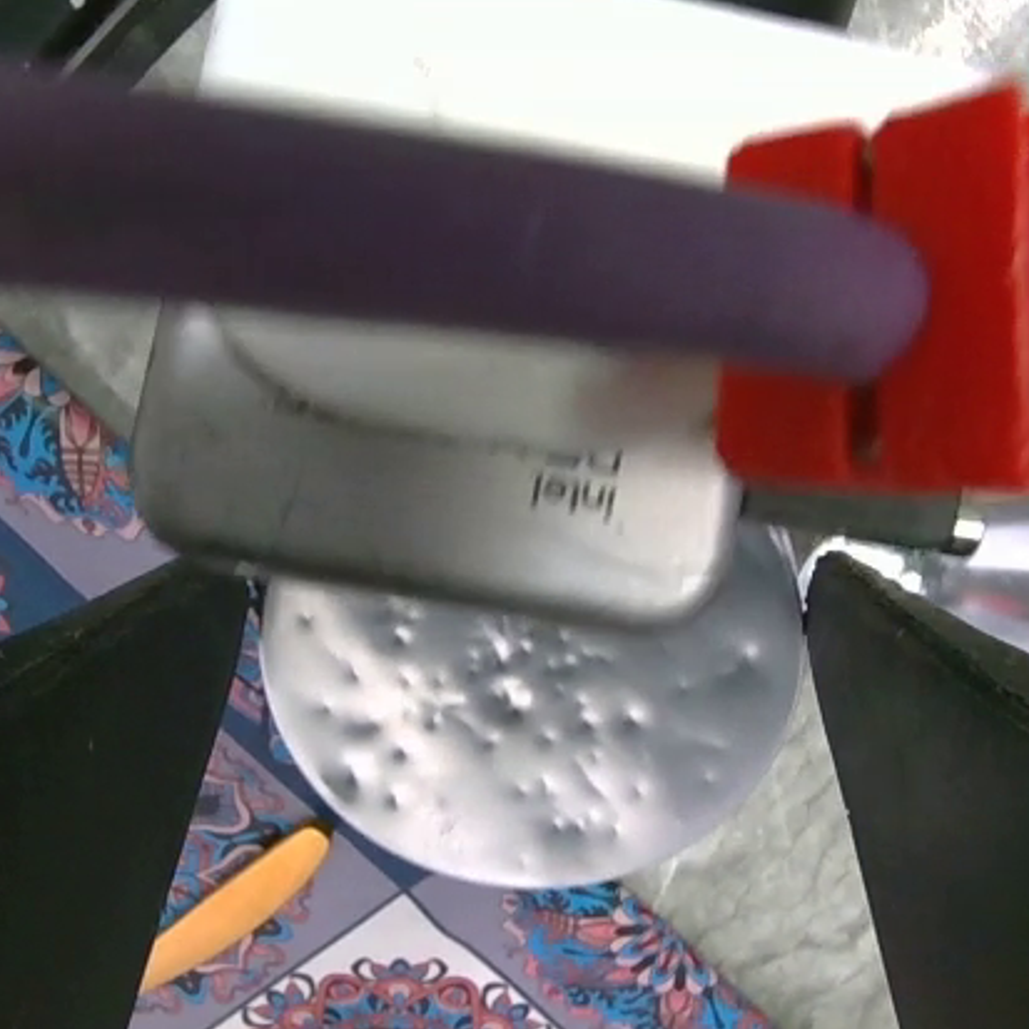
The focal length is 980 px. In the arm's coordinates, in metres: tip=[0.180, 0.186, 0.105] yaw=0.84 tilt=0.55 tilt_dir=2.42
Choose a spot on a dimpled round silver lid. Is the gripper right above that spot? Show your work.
Dimpled round silver lid: at (514, 753)
Spot straight below the gripper: (535, 401)
Error right in the image ~ -0.001 m
Error up in the image ~ -0.029 m
Image right, in the arm's axes = (cos(yaw), sin(yaw)) = (cos(0.84), sin(0.84)) = (0.667, 0.745)
Image up, in the arm's axes = (-sin(yaw), cos(yaw)) = (-0.745, 0.667)
Move = error right * image right + error up * image up = -0.001 * (0.667, 0.745) + (-0.029) * (-0.745, 0.667) = (0.021, -0.020) m
New position = tip + move = (0.180, 0.186) + (0.021, -0.020) = (0.201, 0.166) m
Length of the move = sqrt(0.021**2 + (-0.020)**2) = 0.029 m
Lined up (within 0.02 m)? 0.029 >= 0.02, so no
